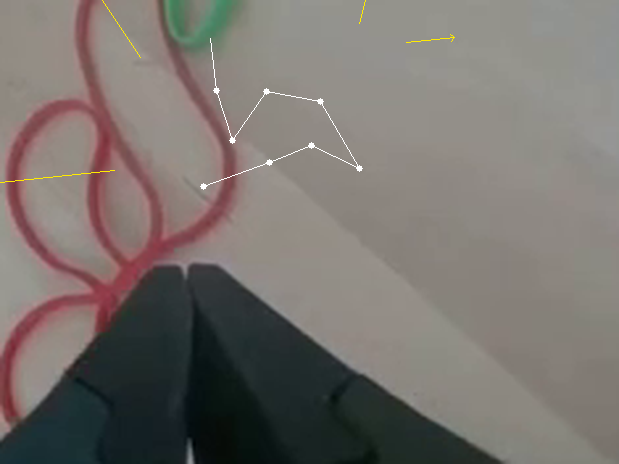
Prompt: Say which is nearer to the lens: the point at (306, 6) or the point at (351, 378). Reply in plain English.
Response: The point at (351, 378) sits closer.

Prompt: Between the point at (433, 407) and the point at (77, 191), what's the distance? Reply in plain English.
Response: Close to 4.3 inches.

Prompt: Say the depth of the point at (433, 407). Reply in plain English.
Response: Roughly 7.6 inches.

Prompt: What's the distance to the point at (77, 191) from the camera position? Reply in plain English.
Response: It's about 9.2 inches away.

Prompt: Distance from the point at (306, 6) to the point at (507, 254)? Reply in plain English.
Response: That's roughly 3.1 inches.

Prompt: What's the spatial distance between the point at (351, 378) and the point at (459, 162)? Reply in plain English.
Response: Roughly 5.2 inches in a straight line.

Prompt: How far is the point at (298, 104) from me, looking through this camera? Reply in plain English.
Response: 8.6 inches.

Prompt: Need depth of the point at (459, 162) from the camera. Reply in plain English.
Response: Approximately 8.0 inches.

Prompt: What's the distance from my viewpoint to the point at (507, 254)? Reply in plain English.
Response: 7.7 inches from the camera.

